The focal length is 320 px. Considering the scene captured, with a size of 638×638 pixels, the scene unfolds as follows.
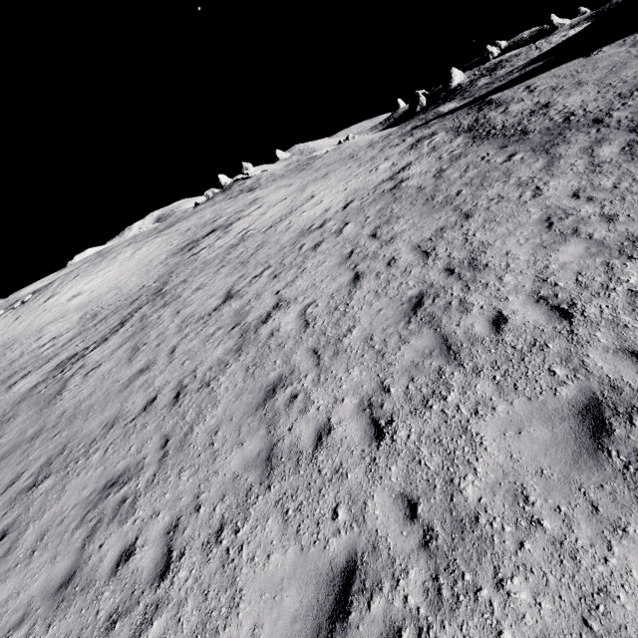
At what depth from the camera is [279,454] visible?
605cm

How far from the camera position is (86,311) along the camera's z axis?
18844mm

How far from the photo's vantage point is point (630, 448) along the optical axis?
4.03 meters

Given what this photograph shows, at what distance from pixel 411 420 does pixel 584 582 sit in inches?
106

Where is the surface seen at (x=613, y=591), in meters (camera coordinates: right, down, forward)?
(2.95, 2.73, 3.20)

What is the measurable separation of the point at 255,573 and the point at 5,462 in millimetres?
10128

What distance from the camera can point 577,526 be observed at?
3666mm

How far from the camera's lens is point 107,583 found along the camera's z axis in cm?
541

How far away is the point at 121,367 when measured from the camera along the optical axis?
460 inches

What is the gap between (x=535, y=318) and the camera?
6.13m

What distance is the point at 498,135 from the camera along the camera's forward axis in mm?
15016

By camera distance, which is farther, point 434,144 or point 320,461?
point 434,144

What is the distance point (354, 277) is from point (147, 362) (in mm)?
7757

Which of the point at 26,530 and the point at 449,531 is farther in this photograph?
the point at 26,530

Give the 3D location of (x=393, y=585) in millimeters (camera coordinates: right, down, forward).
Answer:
(910, 3269, 3910)

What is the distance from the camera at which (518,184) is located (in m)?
10.4

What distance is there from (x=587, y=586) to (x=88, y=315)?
868 inches

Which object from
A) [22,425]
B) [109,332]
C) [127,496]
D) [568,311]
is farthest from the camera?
[109,332]

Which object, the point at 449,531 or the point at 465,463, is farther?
the point at 465,463

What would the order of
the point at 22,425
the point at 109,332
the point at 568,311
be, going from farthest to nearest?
the point at 109,332
the point at 22,425
the point at 568,311

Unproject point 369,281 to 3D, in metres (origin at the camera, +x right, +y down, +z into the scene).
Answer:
(1.51, -1.12, 9.55)

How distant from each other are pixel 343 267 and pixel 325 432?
6268 mm

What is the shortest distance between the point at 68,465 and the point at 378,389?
8380mm
